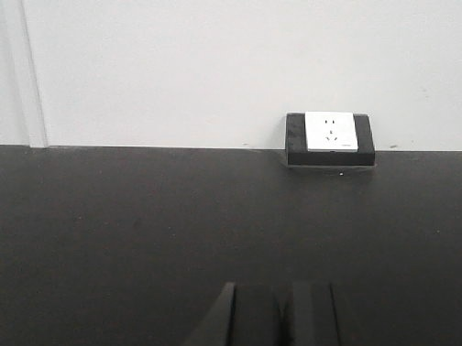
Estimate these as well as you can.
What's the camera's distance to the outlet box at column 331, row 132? 762 millimeters
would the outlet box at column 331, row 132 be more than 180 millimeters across no
